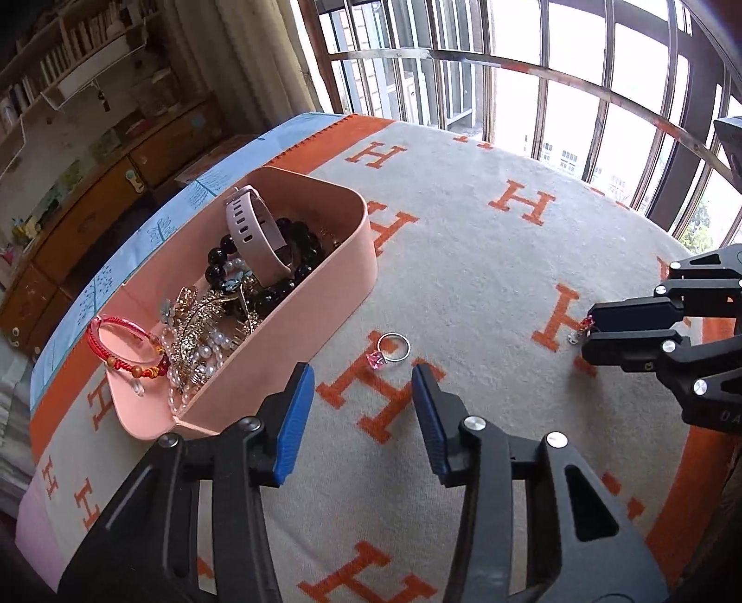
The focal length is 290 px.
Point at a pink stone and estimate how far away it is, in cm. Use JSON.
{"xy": [391, 349], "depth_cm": 14.5}
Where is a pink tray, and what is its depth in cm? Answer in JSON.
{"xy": [301, 334], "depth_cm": 13.1}
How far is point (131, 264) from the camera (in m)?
0.26
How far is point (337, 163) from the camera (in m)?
0.27
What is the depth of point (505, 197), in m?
0.20
